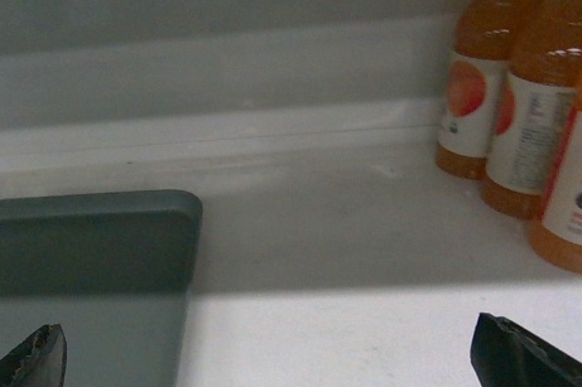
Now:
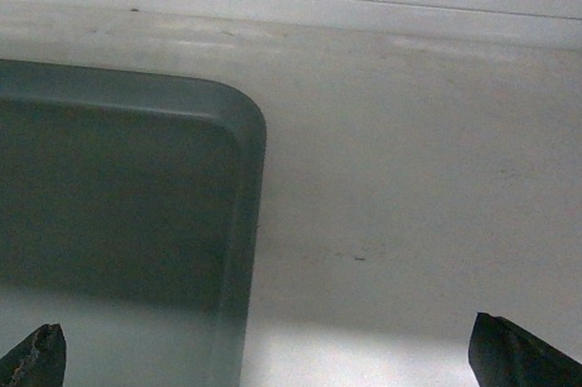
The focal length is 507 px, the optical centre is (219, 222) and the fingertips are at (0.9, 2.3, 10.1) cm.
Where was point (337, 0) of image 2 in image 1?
[248, 139]
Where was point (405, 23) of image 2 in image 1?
[288, 145]
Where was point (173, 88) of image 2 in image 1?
[152, 196]
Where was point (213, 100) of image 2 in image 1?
[173, 199]
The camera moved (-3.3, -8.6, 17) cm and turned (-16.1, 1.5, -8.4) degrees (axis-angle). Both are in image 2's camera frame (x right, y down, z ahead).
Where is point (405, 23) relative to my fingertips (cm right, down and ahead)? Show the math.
In image 1: (288, 145)
Lens distortion: small
With the camera's turn undone = (288, 145) rotated by (16.1, -1.5, 8.4) degrees = (302, 1)
Shift in x = 302 - 405 = -103 px
Pixels from centre = 302 - 219 = 83 px
Depth = (focal length * move right - pixels from centre * move ahead) / shift = (507 * (-3.3) - 83 * 17) / (-103) = (-1673.1 - 1411) / (-103) = -3084.1 / (-103) = 29.9 cm
Right of the camera ≈ 11.0 cm
Down from the camera ≈ -11.9 cm
Offset = (right, down, depth) - fingertips = (11.0, -11.9, 29.9) - (0.9, 2.3, 10.1) = (10.1, -14.2, 19.8) cm
If I closed now, would that point be between the fingertips? no
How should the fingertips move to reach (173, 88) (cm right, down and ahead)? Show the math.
In image 1: (152, 196)
Lens distortion: small
With the camera's turn undone = (152, 196) rotated by (16.1, -1.5, 8.4) degrees = (150, 36)
Shift in y = 36 - 88 = -52 px
Pixels from centre = 36 - 222 = -186 px
Depth = (focal length * move down - pixels from centre * move ahead) / shift = (507 * (-8.6) - (-186) * 17) / (-52) = (-4360.2 - (-3162)) / (-52) = -1198.2 / (-52) = 23.0 cm
Right of the camera = (x - centre x) * depth / focal length = (173 - 219) * 23.0 / 507 = -2.1 cm
Down from the camera = (y - centre y) * depth / focal length = (88 - 222) * 23.0 / 507 = -6.1 cm
Offset = (right, down, depth) - fingertips = (-2.1, -6.1, 23.0) - (0.9, 2.3, 10.1) = (-3.0, -8.4, 12.9) cm
If I closed now, would that point be between the fingertips? no
